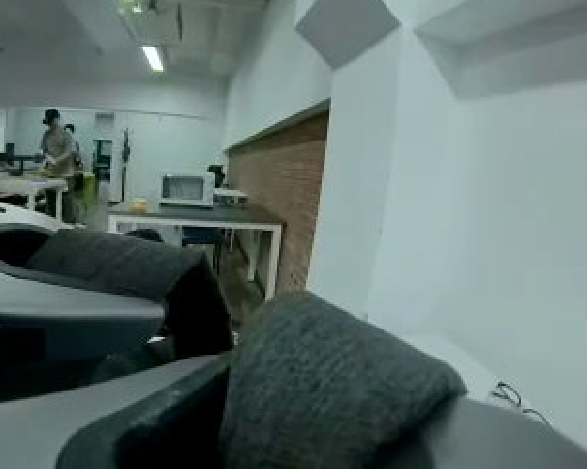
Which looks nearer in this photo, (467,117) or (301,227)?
(467,117)

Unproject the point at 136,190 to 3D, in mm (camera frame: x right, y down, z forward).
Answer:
(-2974, -813, 5017)

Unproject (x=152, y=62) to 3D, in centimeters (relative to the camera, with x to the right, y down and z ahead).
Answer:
(-244.3, -306.2, 429.6)

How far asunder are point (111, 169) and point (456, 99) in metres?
5.676

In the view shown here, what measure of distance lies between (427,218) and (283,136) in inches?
73.51

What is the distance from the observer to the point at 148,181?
5.030m

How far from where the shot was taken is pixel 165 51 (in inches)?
171.52

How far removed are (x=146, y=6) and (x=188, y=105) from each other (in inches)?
96.46

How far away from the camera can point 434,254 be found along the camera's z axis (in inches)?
30.44

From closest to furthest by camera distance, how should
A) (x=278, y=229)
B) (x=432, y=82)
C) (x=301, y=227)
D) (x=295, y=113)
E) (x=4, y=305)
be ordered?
1. (x=4, y=305)
2. (x=432, y=82)
3. (x=295, y=113)
4. (x=301, y=227)
5. (x=278, y=229)

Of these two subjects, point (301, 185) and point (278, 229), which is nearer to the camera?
point (301, 185)

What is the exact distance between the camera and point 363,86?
2.656ft

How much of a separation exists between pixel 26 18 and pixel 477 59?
6191 mm

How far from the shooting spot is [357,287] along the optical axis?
32.45 inches

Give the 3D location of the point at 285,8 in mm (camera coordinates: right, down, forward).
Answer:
(-5, -1708, 1876)

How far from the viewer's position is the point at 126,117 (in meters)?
4.612

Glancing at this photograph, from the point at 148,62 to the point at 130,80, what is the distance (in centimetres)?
46.8

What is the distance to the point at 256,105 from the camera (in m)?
2.754

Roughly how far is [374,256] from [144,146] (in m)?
5.332

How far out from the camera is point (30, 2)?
2.507m

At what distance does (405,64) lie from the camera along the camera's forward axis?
638 mm

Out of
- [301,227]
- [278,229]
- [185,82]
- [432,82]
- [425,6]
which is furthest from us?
[185,82]

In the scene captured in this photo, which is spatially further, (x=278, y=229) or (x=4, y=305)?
(x=278, y=229)
